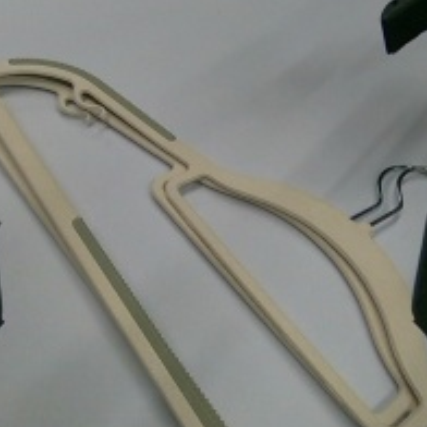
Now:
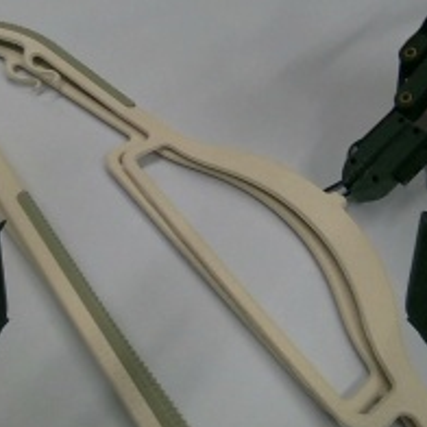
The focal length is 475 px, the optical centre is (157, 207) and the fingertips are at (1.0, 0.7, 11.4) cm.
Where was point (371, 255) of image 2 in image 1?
[396, 278]
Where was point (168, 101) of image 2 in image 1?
[204, 133]
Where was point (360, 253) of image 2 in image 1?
[386, 277]
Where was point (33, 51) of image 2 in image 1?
[82, 88]
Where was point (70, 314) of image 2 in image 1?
[122, 329]
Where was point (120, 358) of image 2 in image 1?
[170, 371]
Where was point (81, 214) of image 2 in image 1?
[130, 238]
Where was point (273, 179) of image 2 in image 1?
[302, 207]
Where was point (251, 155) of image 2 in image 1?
[283, 184]
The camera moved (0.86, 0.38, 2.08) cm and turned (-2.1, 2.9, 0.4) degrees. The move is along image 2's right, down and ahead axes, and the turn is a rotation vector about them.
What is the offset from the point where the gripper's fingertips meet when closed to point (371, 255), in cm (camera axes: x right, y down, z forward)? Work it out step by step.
In image 1: (396, 278)
Lens distortion: small
With the camera's turn undone = (396, 278) rotated by (2.1, -2.9, -0.4) degrees = (366, 257)
Disparity in x = 366 - 371 = -5 px, too small to triangulate
Estimated depth ≈ 20.6 cm
Right of the camera = (x - centre x) * depth / focal length = (371 - 157) * 20.6 / 475 = 9.3 cm
Down from the camera = (y - centre y) * depth / focal length = (255 - 207) * 20.6 / 475 = 2.1 cm
From the fingertips = (right, down, depth) - fingertips = (9.3, 2.1, 20.6) - (1.0, 0.7, 11.4) = (8.3, 1.4, 9.2) cm
Between the fingers? no
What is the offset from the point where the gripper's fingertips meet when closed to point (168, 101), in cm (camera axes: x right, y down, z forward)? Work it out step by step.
In image 1: (204, 133)
Lens distortion: small
With the camera's turn undone = (204, 133) rotated by (2.1, -2.9, -0.4) degrees = (179, 115)
Disparity in y = 115 - 101 = 14 px
Pixels from centre = 115 - 207 = -92 px
Depth = (focal length * move down - pixels from centre * move ahead) / disparity = (475 * 0.38 - (-92) * 2.08) / 14 = (180.5 - (-191.36)) / 14 = 371.86 / 14 = 26.6 cm
Right of the camera = (x - centre x) * depth / focal length = (168 - 157) * 26.6 / 475 = 0.6 cm
Down from the camera = (y - centre y) * depth / focal length = (101 - 207) * 26.6 / 475 = -5.9 cm
From the fingertips = (right, down, depth) - fingertips = (0.6, -5.9, 26.6) - (1.0, 0.7, 11.4) = (-0.4, -6.6, 15.2) cm
Between the fingers? no
